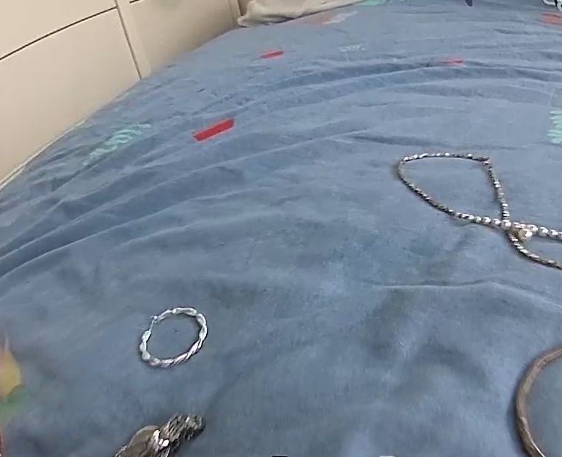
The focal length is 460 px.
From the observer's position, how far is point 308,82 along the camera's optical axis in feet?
1.855

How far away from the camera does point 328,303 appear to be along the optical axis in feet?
0.747

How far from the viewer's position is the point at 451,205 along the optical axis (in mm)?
272

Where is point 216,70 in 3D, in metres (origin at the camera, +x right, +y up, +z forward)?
(-0.116, 0.287, 0.792)

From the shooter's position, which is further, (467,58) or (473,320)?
(467,58)

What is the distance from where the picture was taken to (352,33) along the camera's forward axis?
84.4 cm

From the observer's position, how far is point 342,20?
1.005 meters

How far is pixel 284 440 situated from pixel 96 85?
4.565ft

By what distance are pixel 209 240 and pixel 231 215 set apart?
0.028 meters

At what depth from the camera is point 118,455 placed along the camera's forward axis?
19.2cm

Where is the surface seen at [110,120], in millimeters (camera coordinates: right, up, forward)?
(-283, 192, 728)

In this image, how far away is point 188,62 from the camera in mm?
1000

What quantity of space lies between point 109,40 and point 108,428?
1416mm

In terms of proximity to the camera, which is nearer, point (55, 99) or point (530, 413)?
point (530, 413)

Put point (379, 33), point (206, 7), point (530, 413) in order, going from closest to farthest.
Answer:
point (530, 413), point (379, 33), point (206, 7)

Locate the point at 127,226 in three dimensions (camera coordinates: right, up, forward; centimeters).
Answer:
(-12.0, 0.6, 35.3)

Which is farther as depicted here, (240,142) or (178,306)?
(240,142)

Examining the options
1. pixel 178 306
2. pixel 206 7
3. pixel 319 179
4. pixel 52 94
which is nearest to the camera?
pixel 178 306

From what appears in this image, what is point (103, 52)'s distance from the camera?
1.324m

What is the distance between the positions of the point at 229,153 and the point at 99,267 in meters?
0.158

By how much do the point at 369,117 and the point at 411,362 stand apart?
0.286 m

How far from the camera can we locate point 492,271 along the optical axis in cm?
21.8

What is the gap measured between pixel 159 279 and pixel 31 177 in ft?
1.595
